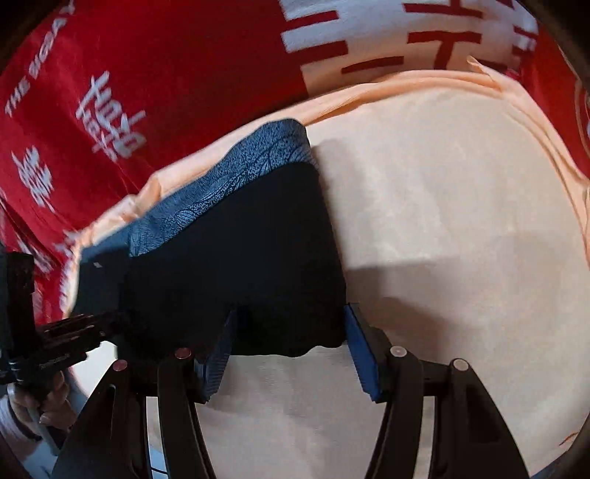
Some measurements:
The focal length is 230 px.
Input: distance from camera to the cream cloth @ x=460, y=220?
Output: 5.3 inches.
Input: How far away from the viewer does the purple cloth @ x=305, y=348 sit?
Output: No purple cloth in this image.
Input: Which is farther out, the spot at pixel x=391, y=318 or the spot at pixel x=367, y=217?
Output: The spot at pixel x=367, y=217.
